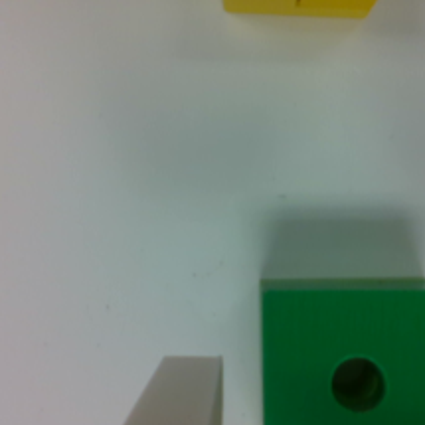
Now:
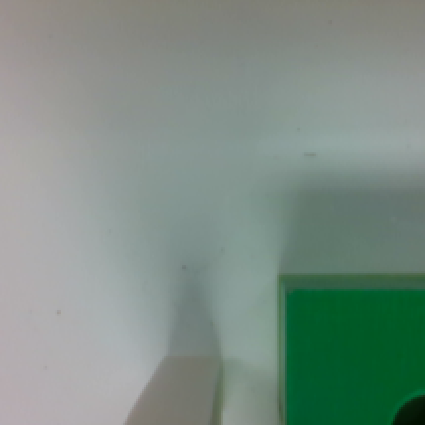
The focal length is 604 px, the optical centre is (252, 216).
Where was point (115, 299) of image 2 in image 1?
[147, 297]
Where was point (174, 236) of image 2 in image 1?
[187, 253]
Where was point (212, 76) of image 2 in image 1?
[213, 142]
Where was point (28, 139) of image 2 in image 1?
[86, 187]
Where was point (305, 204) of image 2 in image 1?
[278, 230]
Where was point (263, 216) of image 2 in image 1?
[249, 239]
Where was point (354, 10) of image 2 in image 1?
[311, 96]
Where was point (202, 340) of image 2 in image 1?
[207, 326]
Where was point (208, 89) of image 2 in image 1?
[210, 151]
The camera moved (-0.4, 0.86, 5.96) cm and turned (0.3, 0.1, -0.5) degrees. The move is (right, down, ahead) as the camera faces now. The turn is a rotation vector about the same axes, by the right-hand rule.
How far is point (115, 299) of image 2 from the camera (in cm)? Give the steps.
In image 1: (147, 297)
Lens distortion: small
Corrected for the turn = (147, 297) rotated by (-0.3, -0.1, 0.5) degrees = (145, 299)
Parallax in x = 145 - 115 = 30 px
Pixels from centre = 145 - 252 = -107 px
Depth = (focal length · move right - pixels from centre · move ahead) / parallax = (604 · (-0.4) - (-107) · 5.96) / 30 = (-241.6 - (-637.72)) / 30 = 396.12 / 30 = 13.2 cm
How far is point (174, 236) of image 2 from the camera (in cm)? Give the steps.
In image 1: (187, 253)
Lens distortion: small
Corrected for the turn = (187, 253) rotated by (-0.3, -0.1, 0.5) degrees = (186, 256)
Parallax in y = 256 - 236 = 20 px
Pixels from centre = 256 - 216 = 40 px
Depth = (focal length · move down - pixels from centre · move ahead) / parallax = (604 · 0.86 - 40 · 5.96) / 20 = (519.44 - 238.4) / 20 = 281.04 / 20 = 14.1 cm
